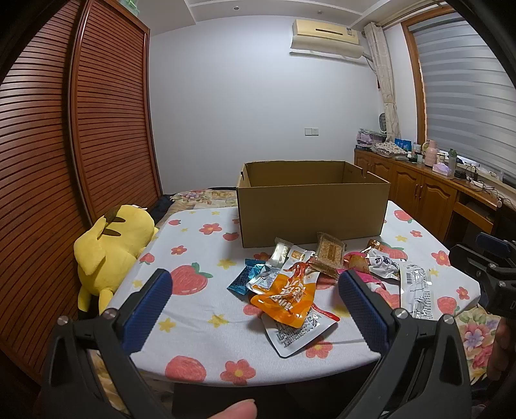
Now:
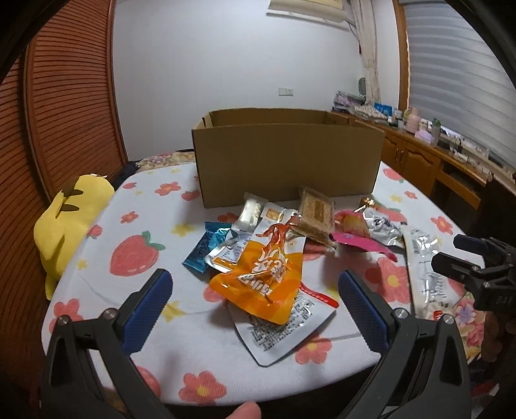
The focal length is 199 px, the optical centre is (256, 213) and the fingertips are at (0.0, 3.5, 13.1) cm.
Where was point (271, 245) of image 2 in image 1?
[294, 277]
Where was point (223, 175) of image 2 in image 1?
[259, 223]
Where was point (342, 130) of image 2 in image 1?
[354, 186]
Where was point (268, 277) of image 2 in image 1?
[290, 297]
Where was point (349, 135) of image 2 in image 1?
[359, 190]
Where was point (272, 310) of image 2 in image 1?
[291, 319]
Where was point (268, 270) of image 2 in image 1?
[291, 293]
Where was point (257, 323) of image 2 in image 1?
[281, 328]
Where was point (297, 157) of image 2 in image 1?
[316, 210]
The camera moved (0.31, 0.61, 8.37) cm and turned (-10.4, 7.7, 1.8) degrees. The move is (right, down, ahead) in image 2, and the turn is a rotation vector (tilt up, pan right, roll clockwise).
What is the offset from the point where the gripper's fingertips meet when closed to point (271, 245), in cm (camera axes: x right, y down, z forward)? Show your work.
Match in image 1: (294, 277)
Lens distortion: small
With the camera's turn undone = (294, 277) rotated by (10.4, -7.7, -1.8) degrees = (267, 237)
Parallax in y = 237 - 245 = -8 px, too small to triangulate
Estimated depth ≈ 20.5 cm
Right of the camera = (x - centre x) × depth / focal length = (271 - 256) × 20.5 / 199 = 1.5 cm
Down from the camera = (y - centre y) × depth / focal length = (245 - 213) × 20.5 / 199 = 3.3 cm
Offset = (right, down, depth) - fingertips = (1.5, 3.3, 20.5) - (0.0, 3.5, 13.1) = (1.5, -0.2, 7.4) cm
Between the fingers? no
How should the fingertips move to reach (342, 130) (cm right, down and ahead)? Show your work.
Match in image 1: (354, 186)
Lens distortion: too large to triangulate
Estimated depth ≈ 24.9 cm
Right of the camera ≈ 12.5 cm
Down from the camera ≈ -12.1 cm
Offset = (right, down, depth) - fingertips = (12.5, -12.1, 24.9) - (0.0, 3.5, 13.1) = (12.5, -15.6, 11.8) cm
Between the fingers? no
